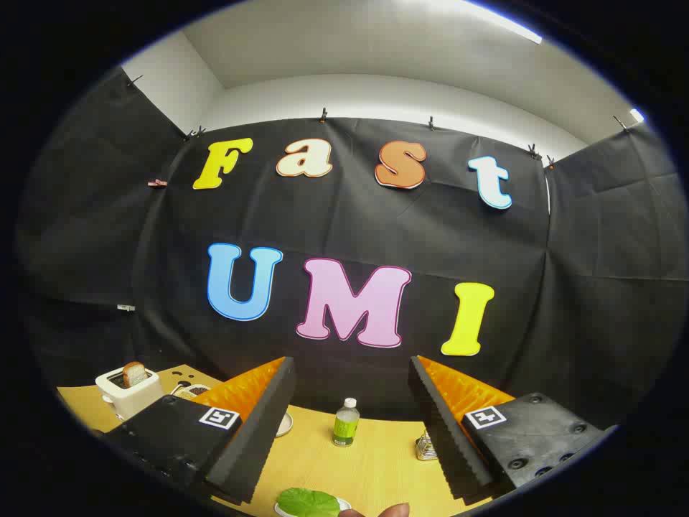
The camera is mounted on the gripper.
Q1. how far apart the point at (x=286, y=194) and the point at (x=363, y=268)
In millimeters, please. No need to be exact. Spell it out.
A1. Four hundred thirty-five millimetres

Q2. How far off is the point at (x=286, y=194) from whoever took this picture in millimeters? No need to be exact. Spell it out.
A2. Eight hundred fifty-eight millimetres

Q3. Check whether the distance from the camera to the point at (x=313, y=178) is below 410 millimetres.
A3. No

